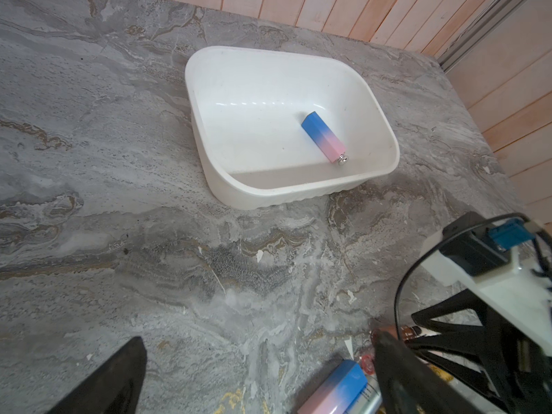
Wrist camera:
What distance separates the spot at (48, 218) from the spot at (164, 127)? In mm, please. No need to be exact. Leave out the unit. 135
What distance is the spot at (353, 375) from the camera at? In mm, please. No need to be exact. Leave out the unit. 217
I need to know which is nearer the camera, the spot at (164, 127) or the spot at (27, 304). spot at (27, 304)
